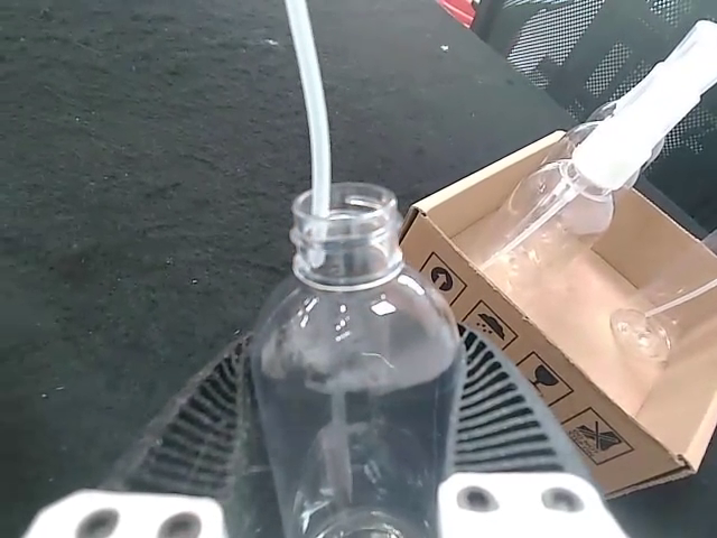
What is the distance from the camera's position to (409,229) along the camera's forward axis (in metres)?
0.252

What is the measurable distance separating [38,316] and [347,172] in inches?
7.36

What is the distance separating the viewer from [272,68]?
14.34 inches

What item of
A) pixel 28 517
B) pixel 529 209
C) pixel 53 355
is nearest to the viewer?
pixel 28 517

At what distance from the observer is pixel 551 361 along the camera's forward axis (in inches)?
8.71

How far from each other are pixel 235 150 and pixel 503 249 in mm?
163

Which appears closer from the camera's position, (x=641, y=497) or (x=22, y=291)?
(x=22, y=291)

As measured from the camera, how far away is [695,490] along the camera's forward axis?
0.258 metres

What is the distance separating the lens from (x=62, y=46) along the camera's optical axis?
308 mm

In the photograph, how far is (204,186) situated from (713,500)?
1.022 ft

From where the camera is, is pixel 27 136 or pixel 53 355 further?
pixel 27 136

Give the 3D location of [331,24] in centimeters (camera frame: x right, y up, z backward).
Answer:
(-1.9, 20.1, -42.9)

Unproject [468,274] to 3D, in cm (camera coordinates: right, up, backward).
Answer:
(5.3, -0.5, -23.5)

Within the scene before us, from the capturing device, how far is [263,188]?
0.953ft

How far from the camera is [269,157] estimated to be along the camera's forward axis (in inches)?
12.11

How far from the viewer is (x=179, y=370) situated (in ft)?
0.695

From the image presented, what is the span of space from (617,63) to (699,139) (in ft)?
0.456
